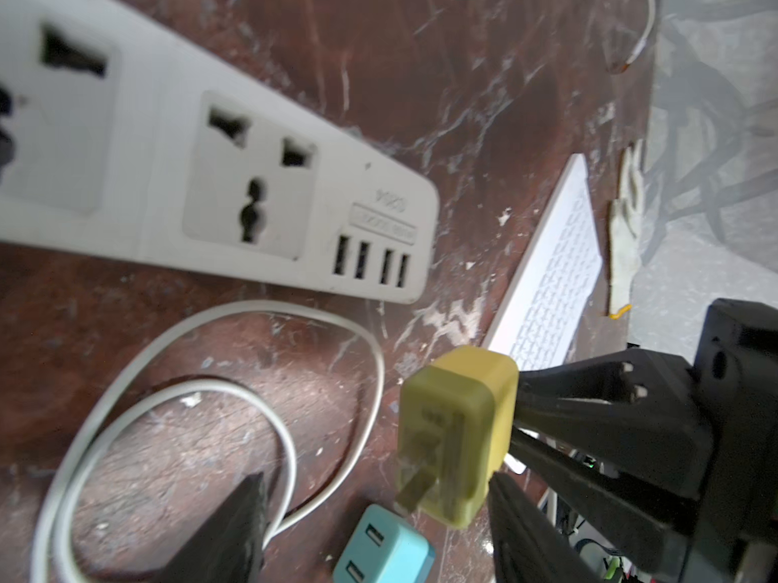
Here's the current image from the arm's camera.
From the camera's perspective, is 'to the left of the yellow charger' a wrong description of where the white power strip is? No
If x were measured leftward from the right edge, which of the white power strip and the image centre would have the higher x, the object or the centre? The object
